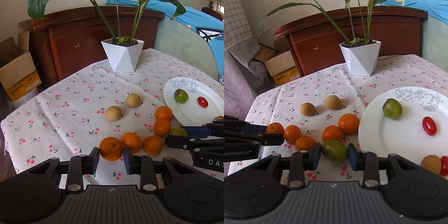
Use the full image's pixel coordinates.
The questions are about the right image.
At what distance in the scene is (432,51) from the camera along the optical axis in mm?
318

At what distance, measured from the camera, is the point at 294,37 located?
0.957ft

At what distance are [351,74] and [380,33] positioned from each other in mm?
165

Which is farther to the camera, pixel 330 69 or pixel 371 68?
pixel 330 69

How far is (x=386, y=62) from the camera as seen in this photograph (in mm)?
349

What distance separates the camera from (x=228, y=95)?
1.201 ft

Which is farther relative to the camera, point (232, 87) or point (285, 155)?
point (232, 87)

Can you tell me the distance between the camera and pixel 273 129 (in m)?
0.182

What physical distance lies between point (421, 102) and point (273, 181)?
241mm

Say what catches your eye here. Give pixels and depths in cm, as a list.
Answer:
- plate [395, 137]: 16.5 cm

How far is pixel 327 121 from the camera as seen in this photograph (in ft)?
0.728

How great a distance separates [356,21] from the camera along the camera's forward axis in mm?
283

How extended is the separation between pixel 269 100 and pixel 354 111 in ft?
0.783

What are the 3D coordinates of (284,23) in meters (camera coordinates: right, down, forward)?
(-0.285, -0.502, 0.551)

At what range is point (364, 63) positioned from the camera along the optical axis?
283mm

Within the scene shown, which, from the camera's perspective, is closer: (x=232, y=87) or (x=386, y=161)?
(x=386, y=161)

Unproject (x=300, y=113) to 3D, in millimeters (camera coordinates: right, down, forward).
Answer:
(-71, 3, 253)

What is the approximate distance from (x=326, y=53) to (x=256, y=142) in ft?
1.017
